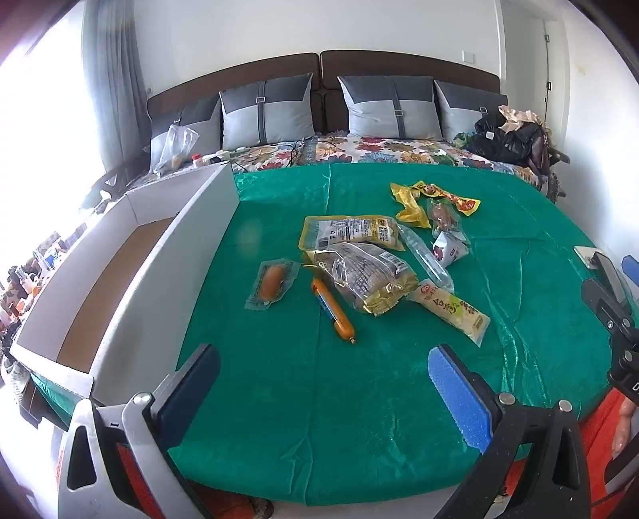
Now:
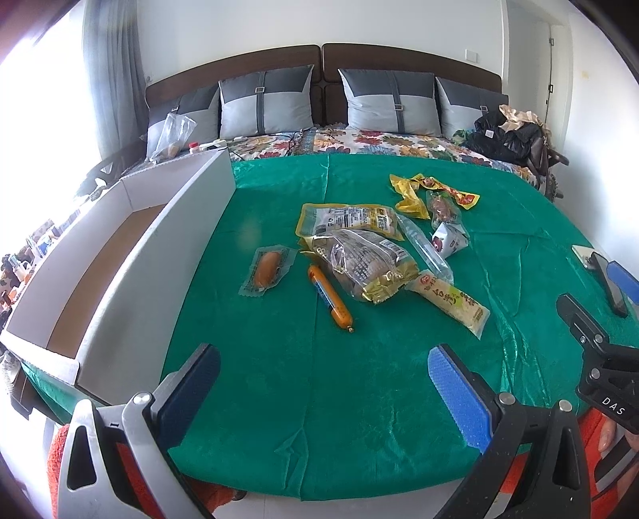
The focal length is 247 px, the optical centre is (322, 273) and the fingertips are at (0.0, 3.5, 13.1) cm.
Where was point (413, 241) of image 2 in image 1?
[414, 251]
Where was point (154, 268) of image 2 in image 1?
[162, 284]
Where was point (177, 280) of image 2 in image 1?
[184, 295]
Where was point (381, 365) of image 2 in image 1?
[382, 374]
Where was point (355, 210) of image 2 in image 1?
[356, 222]
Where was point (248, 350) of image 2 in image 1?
[254, 362]
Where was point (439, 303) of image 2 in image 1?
[439, 312]
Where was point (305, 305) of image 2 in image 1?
[309, 317]
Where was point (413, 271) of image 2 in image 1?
[413, 282]
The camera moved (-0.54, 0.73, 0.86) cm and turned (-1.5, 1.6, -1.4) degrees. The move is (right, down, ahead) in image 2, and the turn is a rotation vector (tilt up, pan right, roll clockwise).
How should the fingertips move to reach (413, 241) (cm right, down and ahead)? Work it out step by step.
Same point in image 1: (414, 251)
Lens distortion: small
Without the rotation = (414, 251) rotated by (1.5, -1.6, 1.4) degrees = (407, 247)
Disparity in x = 407 - 413 = -6 px, too small to triangulate
Depth by eye: about 32.5 cm
Right of the camera: about 12.6 cm
Down from the camera: about -4.5 cm
From the fingertips = (right, down, depth) - fingertips = (12.6, -4.5, 32.5) - (0.0, 3.5, 13.1) = (12.6, -8.0, 19.4) cm
Is that point where the fingertips would close? no
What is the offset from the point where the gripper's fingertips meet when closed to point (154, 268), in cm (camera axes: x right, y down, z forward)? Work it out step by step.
Same point in image 1: (162, 284)
Lens distortion: too large to triangulate
Depth by eye: about 21.3 cm
Right of the camera: about -17.5 cm
Down from the camera: about -0.6 cm
From the fingertips = (right, down, depth) - fingertips = (-17.5, -0.6, 21.3) - (0.0, 3.5, 13.1) = (-17.5, -4.1, 8.2) cm
Is that point where the fingertips would close? no
